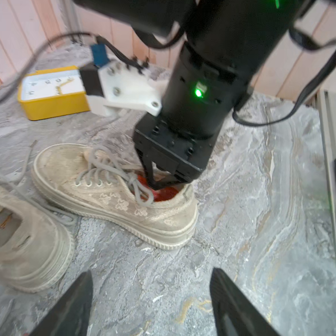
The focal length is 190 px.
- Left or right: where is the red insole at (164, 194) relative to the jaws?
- right
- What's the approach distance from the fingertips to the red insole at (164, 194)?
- 12.8 centimetres
